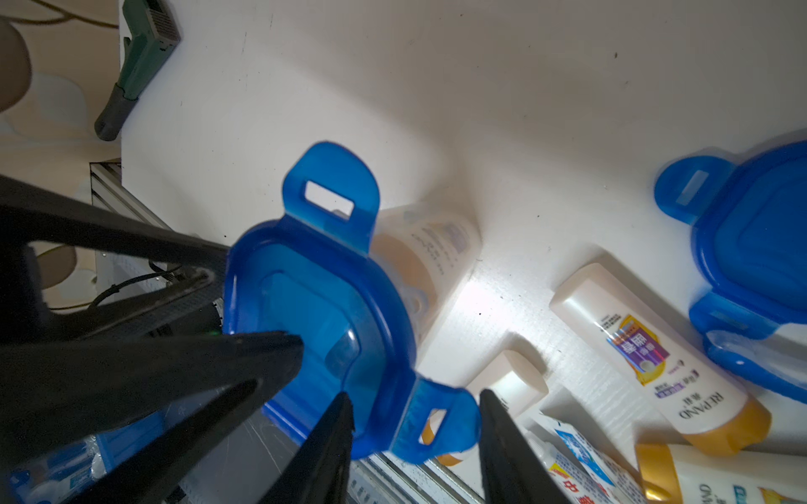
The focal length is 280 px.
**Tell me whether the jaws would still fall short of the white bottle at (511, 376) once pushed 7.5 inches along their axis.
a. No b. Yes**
a

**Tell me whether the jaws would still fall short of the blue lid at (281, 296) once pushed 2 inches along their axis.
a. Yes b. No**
b

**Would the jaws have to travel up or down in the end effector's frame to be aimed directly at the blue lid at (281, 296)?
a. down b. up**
b

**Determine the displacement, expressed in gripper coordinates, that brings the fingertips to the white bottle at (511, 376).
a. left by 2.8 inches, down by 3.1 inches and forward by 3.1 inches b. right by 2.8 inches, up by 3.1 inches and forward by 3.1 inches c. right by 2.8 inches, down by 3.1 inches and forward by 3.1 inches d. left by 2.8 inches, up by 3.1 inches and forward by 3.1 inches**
c

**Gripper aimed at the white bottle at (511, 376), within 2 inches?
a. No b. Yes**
a

